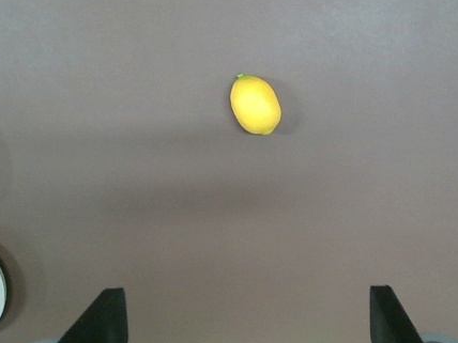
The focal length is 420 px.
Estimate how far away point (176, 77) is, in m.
0.606
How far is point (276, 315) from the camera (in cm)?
66.5
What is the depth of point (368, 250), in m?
0.637
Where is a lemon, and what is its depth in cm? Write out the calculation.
Position in the image: (254, 106)
Endpoints: (242, 74), (268, 135)
Size in the image = sqrt((268 - 242)^2 + (135 - 74)^2) = 66 px
Real size ≈ 9.3 cm
Distance = focal length * real size / size in the image = 420 * 9.3 / 66 = 59.2 cm
